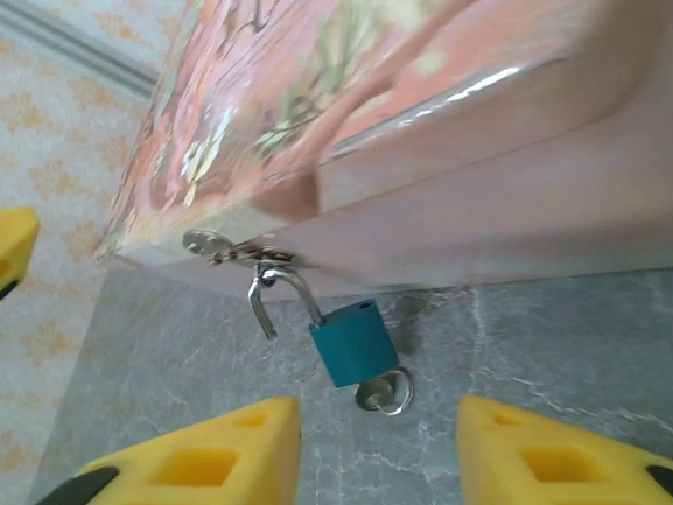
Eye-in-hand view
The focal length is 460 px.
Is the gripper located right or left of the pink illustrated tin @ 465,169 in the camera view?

left

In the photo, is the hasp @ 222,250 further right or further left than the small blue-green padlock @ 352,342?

left

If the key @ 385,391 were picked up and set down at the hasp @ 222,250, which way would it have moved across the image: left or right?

left

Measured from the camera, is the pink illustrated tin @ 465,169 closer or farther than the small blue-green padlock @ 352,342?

closer

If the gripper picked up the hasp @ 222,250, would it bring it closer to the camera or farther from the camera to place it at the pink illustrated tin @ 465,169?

closer

